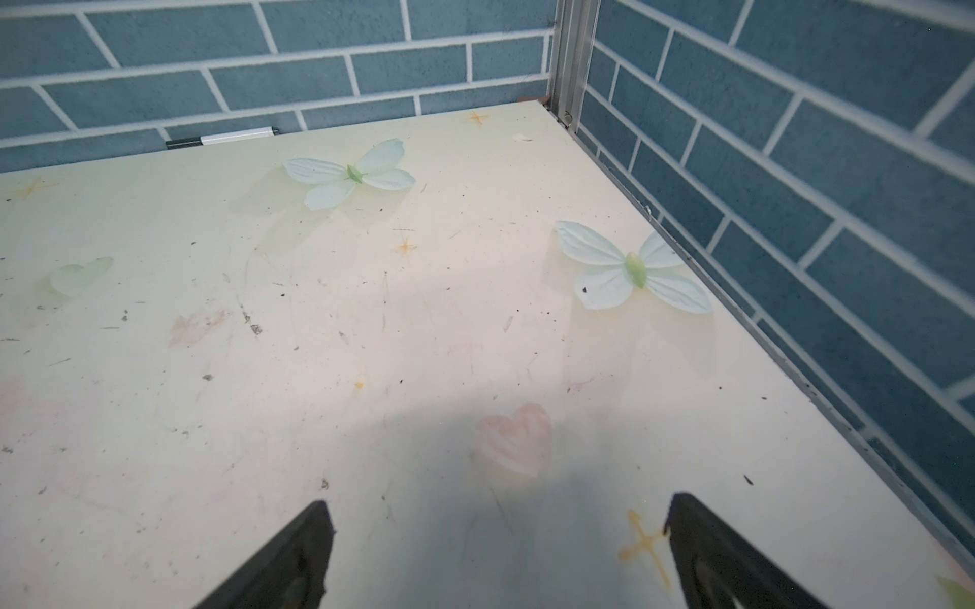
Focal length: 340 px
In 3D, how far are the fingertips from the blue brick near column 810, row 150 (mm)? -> 261 millimetres.
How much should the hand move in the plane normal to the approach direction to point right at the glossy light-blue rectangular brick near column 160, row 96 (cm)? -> Left: 29.5 centimetres, up: 11.2 centimetres.
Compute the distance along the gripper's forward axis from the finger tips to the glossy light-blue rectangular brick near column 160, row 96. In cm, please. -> 28.6 centimetres.
